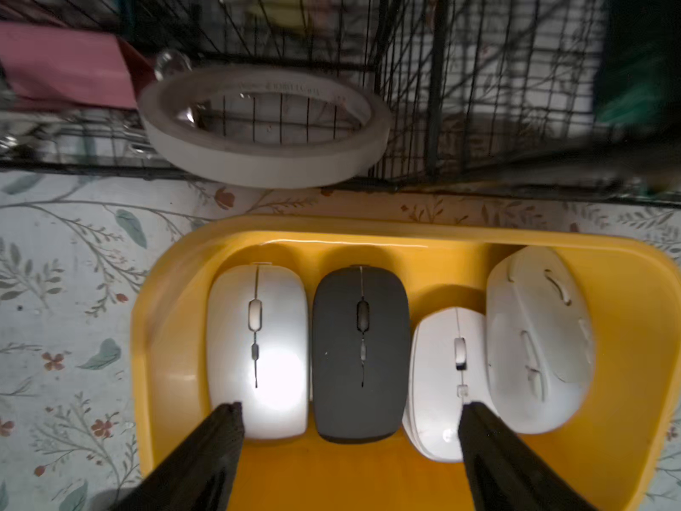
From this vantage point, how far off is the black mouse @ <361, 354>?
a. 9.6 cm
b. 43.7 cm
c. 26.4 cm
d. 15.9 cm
d.
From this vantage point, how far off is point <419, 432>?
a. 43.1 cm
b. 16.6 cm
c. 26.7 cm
b.
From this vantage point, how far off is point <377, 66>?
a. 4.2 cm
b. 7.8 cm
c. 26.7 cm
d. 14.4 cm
d.
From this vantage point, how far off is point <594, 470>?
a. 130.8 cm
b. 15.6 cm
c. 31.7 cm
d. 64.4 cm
b.
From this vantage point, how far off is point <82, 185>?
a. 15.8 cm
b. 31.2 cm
a.
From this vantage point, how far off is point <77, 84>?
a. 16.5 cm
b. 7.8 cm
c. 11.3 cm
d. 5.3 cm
c.
